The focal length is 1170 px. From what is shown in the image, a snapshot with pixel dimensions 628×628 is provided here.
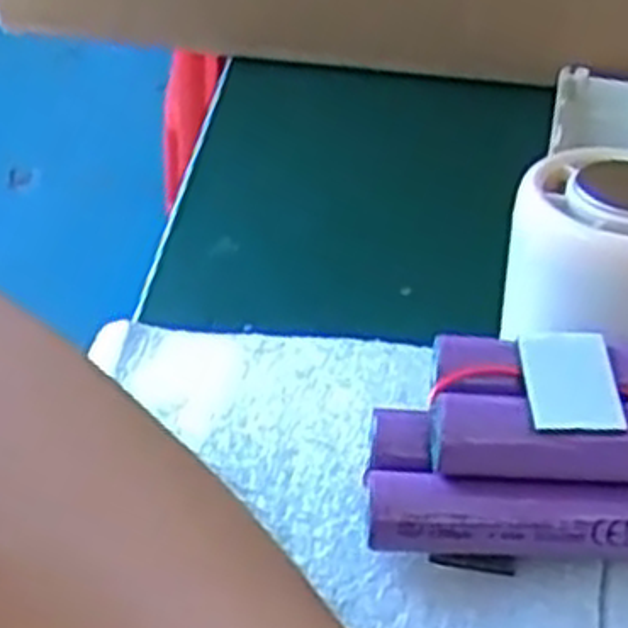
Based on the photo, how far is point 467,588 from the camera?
0.26m

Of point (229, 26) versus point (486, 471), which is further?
point (229, 26)

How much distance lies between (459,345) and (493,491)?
0.04 meters

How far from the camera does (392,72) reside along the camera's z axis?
42.6 cm

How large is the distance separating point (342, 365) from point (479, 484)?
0.07 meters

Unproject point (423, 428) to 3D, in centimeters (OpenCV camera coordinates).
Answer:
(2.6, 2.7, 27.1)

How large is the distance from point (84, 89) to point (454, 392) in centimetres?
162.5

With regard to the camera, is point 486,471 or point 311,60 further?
point 311,60

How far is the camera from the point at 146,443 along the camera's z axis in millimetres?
237

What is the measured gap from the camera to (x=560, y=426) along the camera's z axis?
24.6cm

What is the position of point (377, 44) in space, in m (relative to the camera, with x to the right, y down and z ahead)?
(0.023, -0.096, 0.421)

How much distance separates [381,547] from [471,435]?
1.30 inches

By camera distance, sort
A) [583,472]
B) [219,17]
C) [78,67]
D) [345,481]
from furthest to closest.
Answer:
[78,67]
[219,17]
[345,481]
[583,472]

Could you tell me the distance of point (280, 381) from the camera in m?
0.31

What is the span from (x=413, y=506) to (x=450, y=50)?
0.22 m

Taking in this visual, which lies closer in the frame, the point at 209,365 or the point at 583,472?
the point at 583,472

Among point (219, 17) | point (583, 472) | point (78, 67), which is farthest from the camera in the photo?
point (78, 67)

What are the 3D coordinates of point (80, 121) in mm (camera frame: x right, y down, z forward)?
(-350, -291, 1845)

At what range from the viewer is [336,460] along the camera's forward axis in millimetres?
289

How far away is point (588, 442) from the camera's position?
251 mm

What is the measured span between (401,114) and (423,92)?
13mm

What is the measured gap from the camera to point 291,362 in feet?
1.04

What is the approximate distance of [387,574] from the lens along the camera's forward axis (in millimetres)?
266
